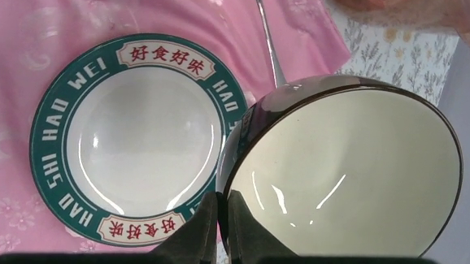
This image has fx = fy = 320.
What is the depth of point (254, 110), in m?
0.140
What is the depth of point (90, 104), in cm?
26.2
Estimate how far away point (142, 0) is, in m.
0.253
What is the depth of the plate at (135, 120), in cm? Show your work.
Real span ≈ 19.0 cm
Opposite edges: (89, 238), (171, 36)
Span in pixels = √((171 − 89)² + (238 − 36)²) = 218 px
Distance = focal length × real span ÷ span in pixels = 320 × 19.0 ÷ 218 = 27.9 cm
